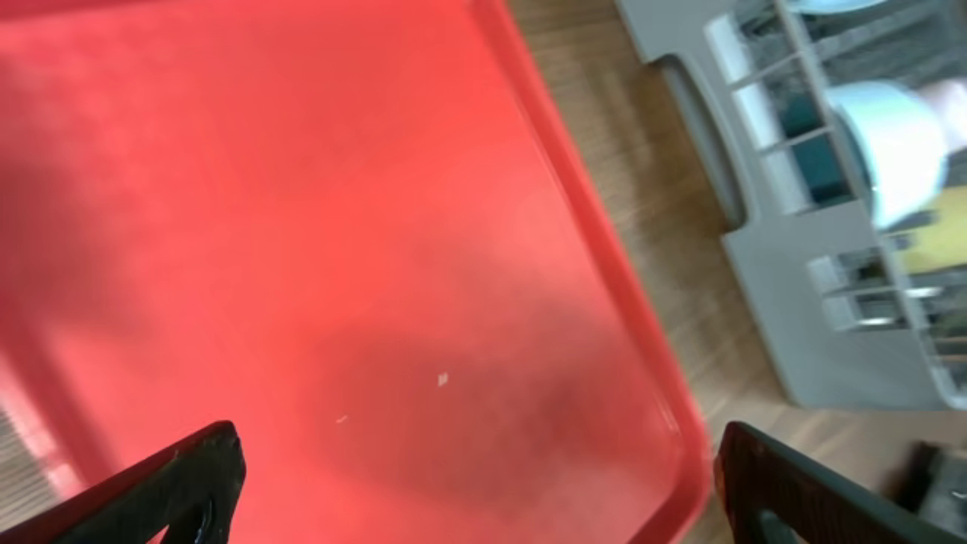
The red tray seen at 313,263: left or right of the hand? left
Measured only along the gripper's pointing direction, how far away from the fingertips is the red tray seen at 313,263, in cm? 15.0 centimetres
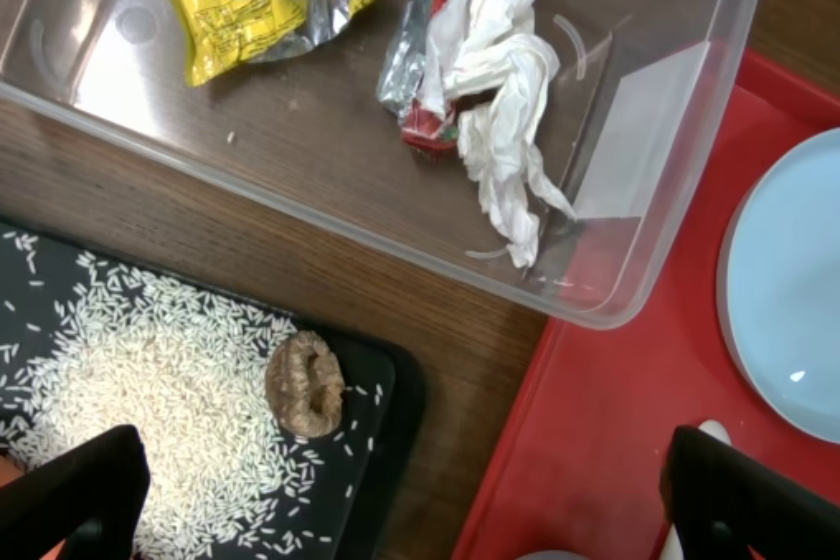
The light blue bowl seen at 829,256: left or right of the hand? right
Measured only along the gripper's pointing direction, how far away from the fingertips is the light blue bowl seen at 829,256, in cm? 22.4 centimetres
